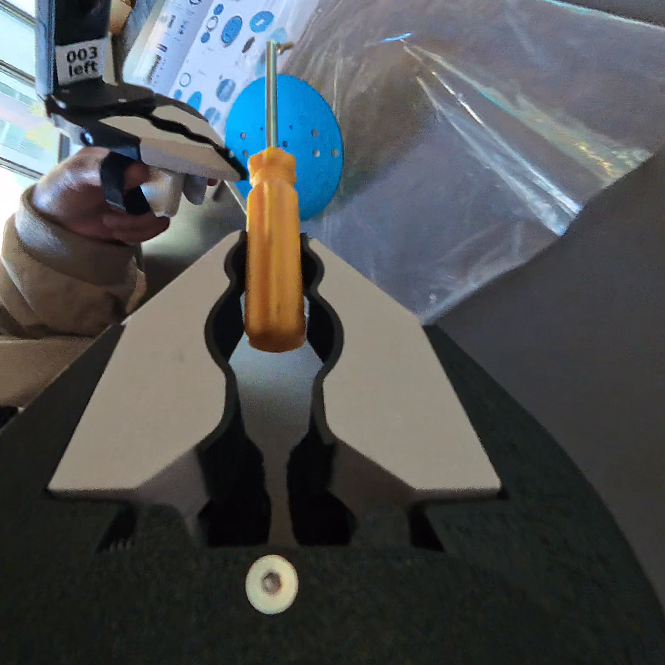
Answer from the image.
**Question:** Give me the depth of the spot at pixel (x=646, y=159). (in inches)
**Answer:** 5.8

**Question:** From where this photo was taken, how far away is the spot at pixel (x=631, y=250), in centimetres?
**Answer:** 14.6

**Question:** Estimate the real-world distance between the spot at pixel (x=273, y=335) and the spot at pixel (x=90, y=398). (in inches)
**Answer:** 1.8

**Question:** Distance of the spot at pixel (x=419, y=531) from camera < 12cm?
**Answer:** yep

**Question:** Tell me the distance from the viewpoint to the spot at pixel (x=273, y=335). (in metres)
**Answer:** 0.109

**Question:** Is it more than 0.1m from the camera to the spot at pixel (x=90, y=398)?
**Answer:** nope

